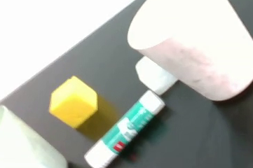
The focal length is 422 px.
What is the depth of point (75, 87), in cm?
42.5
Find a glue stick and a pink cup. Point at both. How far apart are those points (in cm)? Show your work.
Glue stick: pixel (125, 132), depth ~ 34.2 cm
Pink cup: pixel (195, 46), depth ~ 25.4 cm
Difference in the image plane ~ 8.7 cm
Depth difference = 34.2 - 25.4 = 8.8 cm
Distance = sqrt(difference in the image plane**2 + depth difference**2) = sqrt(8.7**2 + 8.8**2) = 12.4 cm
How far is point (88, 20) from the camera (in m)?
0.635
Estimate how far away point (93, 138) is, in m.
0.396
